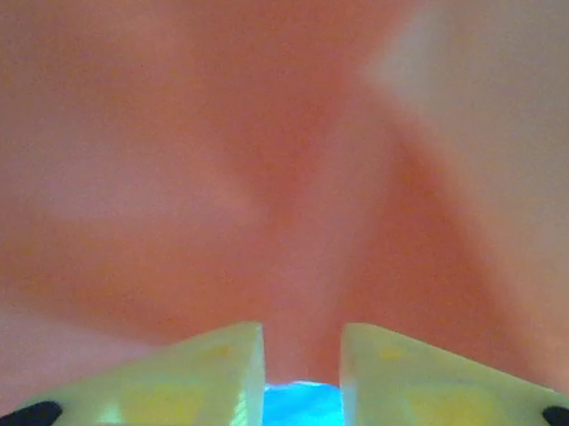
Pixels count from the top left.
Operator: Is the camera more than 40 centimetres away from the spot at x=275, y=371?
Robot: No.
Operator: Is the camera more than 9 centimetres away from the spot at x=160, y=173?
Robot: Yes.
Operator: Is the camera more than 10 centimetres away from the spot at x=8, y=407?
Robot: Yes.
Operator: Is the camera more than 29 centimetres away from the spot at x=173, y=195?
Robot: No.
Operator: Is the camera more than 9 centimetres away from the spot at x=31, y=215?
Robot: Yes.
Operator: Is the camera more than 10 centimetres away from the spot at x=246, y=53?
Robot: Yes.
